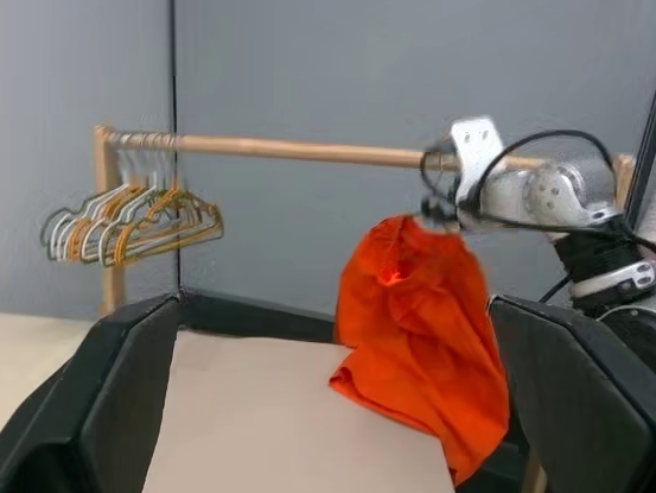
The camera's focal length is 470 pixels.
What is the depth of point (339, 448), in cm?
50.4
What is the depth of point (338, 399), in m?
0.597
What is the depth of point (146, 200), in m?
0.705
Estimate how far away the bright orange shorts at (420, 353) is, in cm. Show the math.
Physical size ≈ 21.0 cm
Edge pixels: (375, 411), (483, 274)
Size in pixels = √((483 − 375)² + (411 − 274)²) = 174 px
Distance = focal length × physical size / size in pixels = 470 × 21.0 / 174 = 56.7 cm
